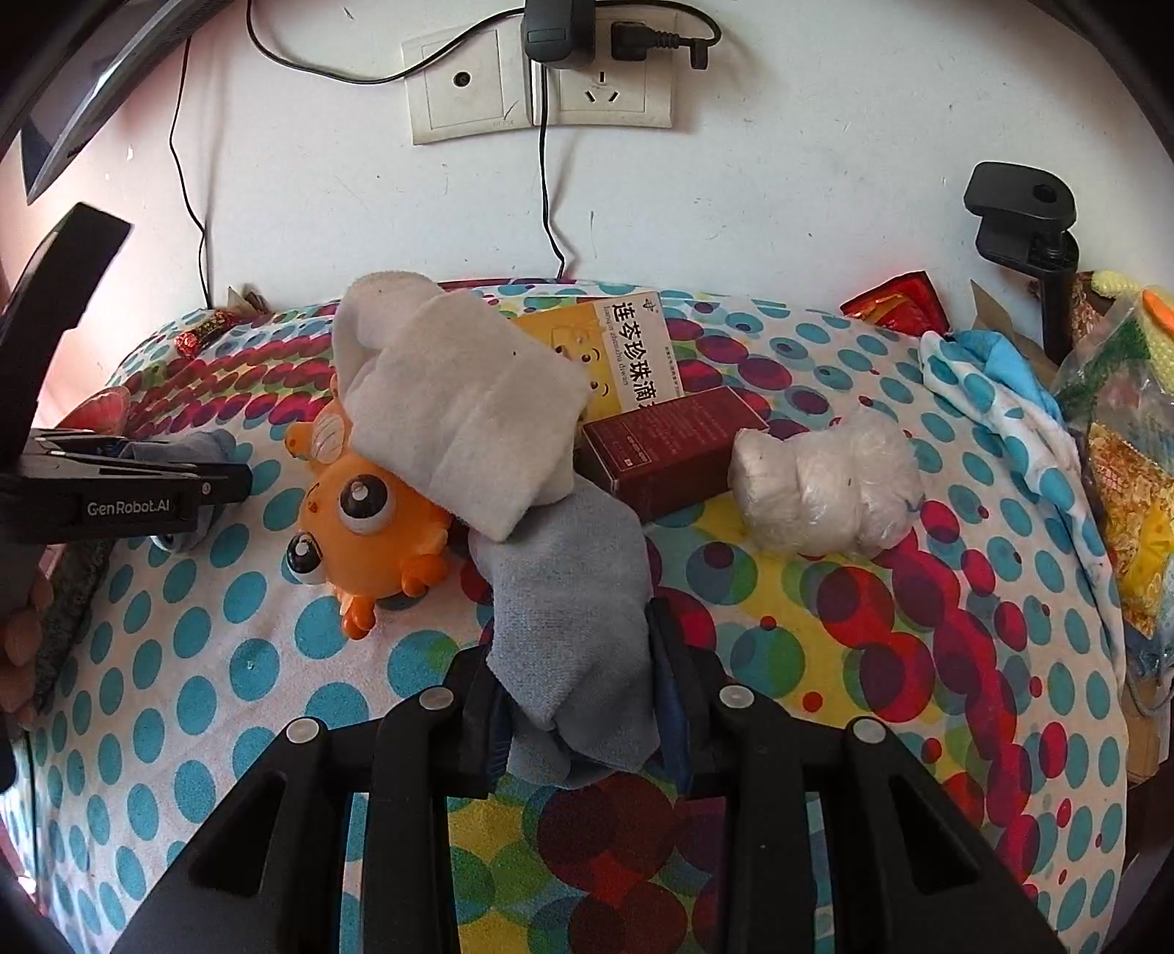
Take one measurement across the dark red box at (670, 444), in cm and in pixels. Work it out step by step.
Real span ~ 3.7 cm
Edges: (659, 403), (688, 505)
Apparent span = sqrt((688 - 659)**2 + (505 - 403)**2) = 106 px
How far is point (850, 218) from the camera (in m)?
0.218
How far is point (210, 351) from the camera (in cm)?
28.1
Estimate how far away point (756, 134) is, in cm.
19.3
